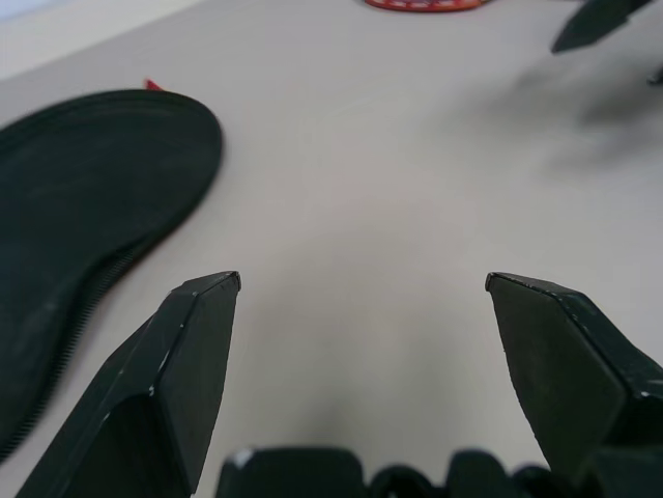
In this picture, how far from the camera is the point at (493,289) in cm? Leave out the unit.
10.3

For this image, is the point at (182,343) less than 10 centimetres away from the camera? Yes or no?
yes

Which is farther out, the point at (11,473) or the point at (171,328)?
point at (11,473)

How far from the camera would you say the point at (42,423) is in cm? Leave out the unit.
17.3

